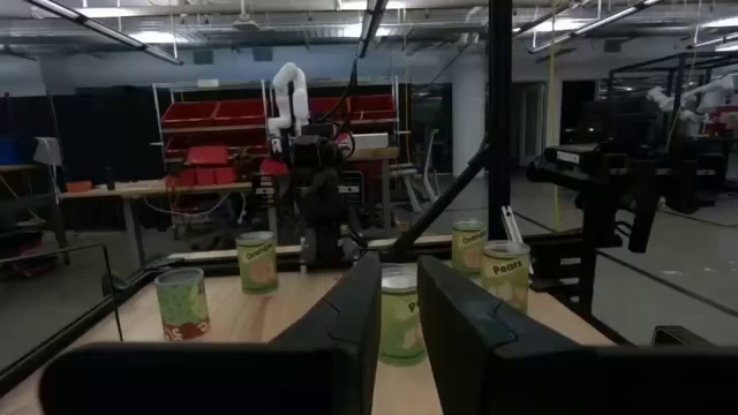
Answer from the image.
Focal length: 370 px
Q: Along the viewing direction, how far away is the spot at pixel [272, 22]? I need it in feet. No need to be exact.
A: Roughly 14 feet
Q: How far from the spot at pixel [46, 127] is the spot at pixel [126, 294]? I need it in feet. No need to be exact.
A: Roughly 15 feet
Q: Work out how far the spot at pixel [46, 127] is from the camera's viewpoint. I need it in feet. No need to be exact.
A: Roughly 13 feet
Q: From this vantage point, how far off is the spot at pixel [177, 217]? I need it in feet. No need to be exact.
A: Roughly 13 feet
